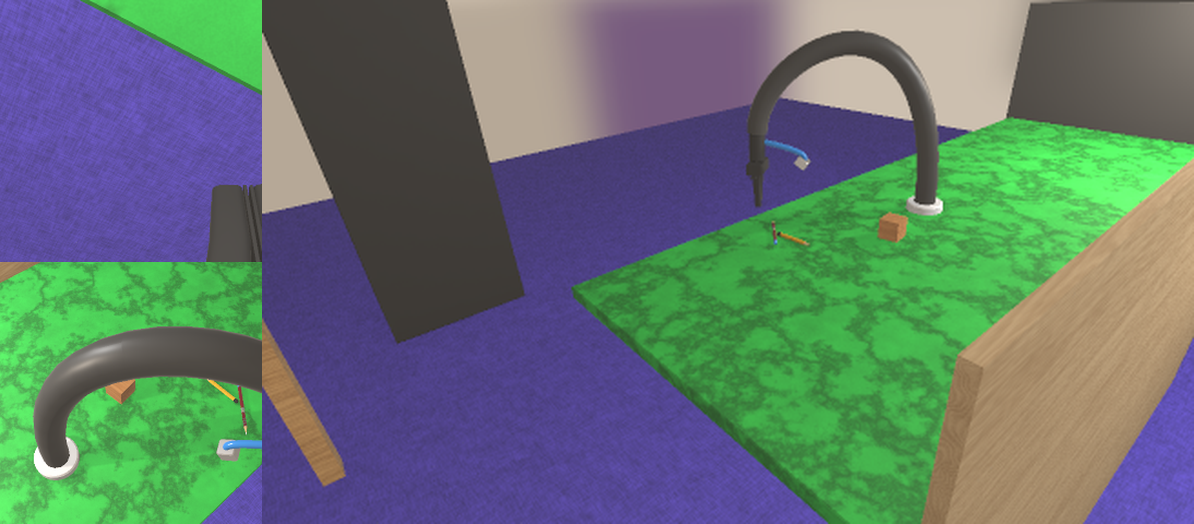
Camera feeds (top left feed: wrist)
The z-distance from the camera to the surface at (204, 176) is 1.31 m.
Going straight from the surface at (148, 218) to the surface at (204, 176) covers 0.23 m.
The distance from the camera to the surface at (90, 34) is 1.10 m.
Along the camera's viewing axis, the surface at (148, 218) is 1.42 m out.
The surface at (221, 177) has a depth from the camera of 1.31 m.
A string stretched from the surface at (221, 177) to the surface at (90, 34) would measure 0.53 m.
